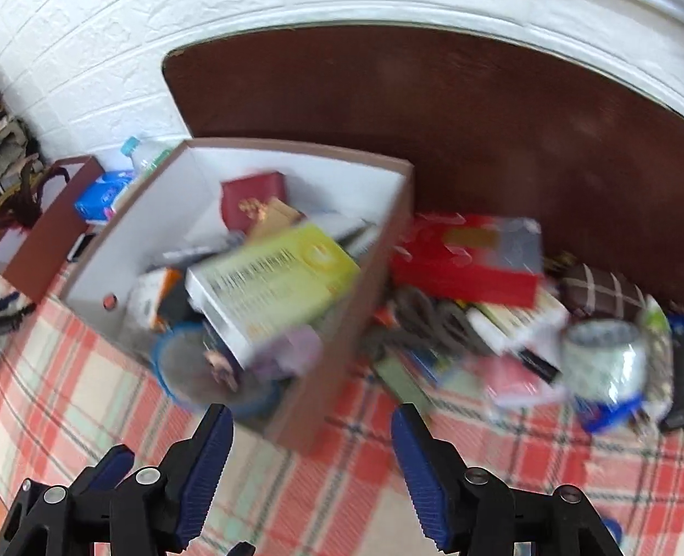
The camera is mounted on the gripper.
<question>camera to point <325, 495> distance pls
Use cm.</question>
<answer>25.0</answer>
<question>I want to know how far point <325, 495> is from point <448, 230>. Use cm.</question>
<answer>25.5</answer>
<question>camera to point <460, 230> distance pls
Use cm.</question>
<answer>28.9</answer>
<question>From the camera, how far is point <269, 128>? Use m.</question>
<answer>0.345</answer>
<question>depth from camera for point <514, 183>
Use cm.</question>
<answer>26.6</answer>
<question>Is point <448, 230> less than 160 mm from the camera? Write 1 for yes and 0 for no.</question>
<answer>0</answer>
